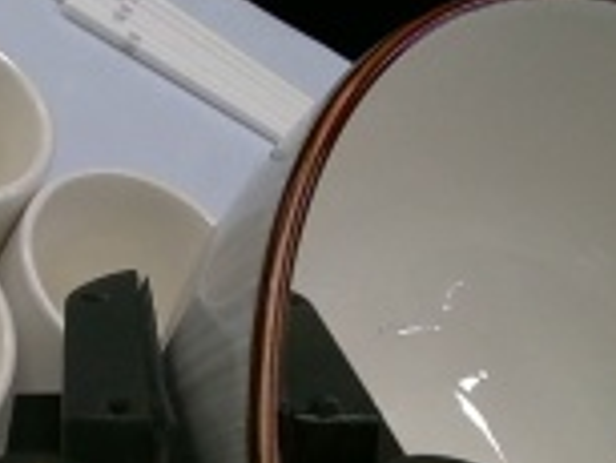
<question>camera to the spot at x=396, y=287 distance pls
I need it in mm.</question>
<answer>Depth: 177 millimeters.</answer>
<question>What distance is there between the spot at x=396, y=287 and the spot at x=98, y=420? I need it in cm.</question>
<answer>Looks like 10.7 centimeters.</answer>
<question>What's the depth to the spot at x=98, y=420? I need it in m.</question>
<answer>Roughly 0.076 meters from the viewpoint.</answer>
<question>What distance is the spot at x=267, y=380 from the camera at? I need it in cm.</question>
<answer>The camera is 7.9 centimeters from the spot at x=267, y=380.</answer>
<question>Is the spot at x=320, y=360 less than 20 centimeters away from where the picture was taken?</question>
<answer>Yep</answer>
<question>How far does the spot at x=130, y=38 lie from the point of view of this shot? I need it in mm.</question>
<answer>Roughly 372 millimeters.</answer>
